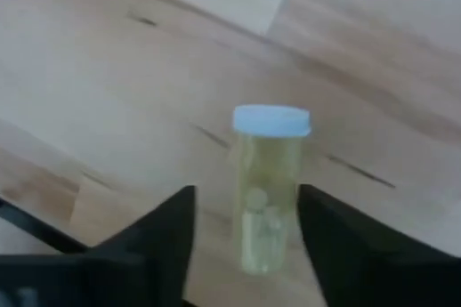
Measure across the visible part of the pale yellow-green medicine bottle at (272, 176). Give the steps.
Physical size ≈ 6.9 cm
Edge pixels: (272, 106), (272, 270)
Size in the image = 270 − 106 = 164 px
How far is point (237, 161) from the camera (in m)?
0.12
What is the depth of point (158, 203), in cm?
13.9
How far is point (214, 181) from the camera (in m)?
0.13
